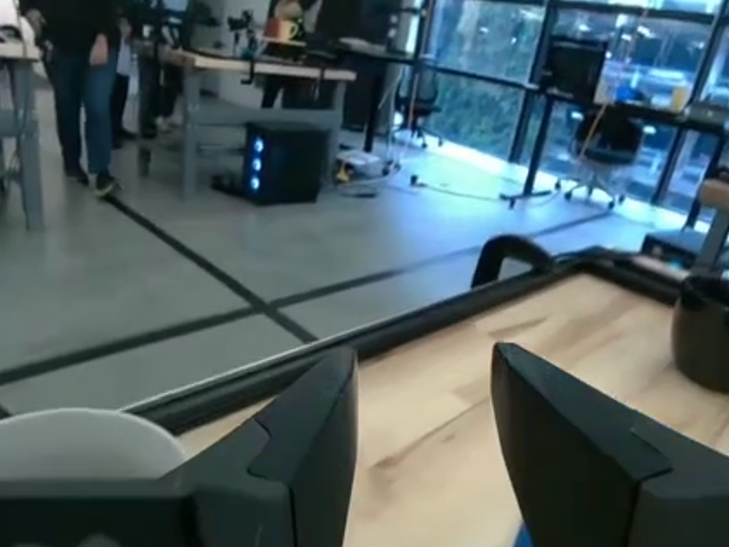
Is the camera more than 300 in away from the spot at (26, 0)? No.
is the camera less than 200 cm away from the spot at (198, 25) No.
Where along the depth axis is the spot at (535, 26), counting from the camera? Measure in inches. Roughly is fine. Estimated at 195 in.
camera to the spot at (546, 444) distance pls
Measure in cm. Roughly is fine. Depth: 8 cm.
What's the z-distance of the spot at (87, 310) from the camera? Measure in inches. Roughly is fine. Around 85 in.
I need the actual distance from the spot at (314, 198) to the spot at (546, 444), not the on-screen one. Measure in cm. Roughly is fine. About 393 cm apart.
